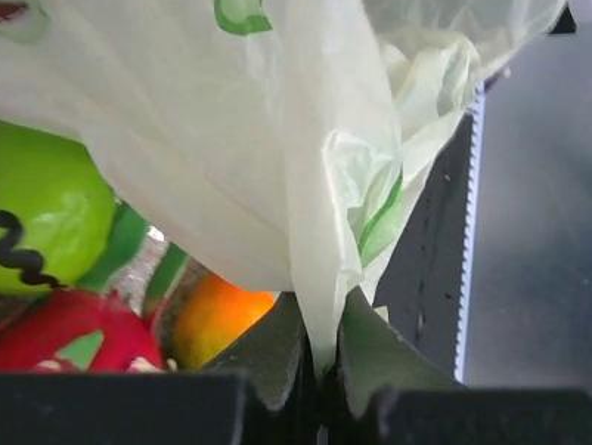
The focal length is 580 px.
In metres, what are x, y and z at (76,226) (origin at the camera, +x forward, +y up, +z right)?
(0.264, -0.002, -0.098)

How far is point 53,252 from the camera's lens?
25.9 centimetres

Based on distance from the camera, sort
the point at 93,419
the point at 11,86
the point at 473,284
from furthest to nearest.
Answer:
the point at 473,284 → the point at 11,86 → the point at 93,419

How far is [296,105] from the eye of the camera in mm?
105

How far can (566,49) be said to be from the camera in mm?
624

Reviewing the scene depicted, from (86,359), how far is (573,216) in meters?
0.557

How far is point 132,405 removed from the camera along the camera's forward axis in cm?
3.4

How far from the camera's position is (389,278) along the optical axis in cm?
48.2

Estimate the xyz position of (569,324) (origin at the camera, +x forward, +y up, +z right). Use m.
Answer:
(0.634, -0.114, 0.306)

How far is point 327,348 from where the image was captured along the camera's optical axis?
93mm

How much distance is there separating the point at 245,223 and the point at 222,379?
0.280 ft

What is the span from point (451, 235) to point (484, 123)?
0.118 metres

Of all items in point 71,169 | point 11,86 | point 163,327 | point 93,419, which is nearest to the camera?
point 93,419

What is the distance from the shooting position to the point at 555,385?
62.0 cm

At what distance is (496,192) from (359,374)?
51.7 cm

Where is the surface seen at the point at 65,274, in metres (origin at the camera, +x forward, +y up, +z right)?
(0.271, -0.023, -0.105)

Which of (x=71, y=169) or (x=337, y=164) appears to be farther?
(x=71, y=169)

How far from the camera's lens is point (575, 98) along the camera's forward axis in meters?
0.635

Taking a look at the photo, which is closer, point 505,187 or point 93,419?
point 93,419

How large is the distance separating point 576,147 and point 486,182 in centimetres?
16.9

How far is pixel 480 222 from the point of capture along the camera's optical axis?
546mm

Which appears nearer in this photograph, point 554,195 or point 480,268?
point 480,268

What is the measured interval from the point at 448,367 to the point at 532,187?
0.698 feet
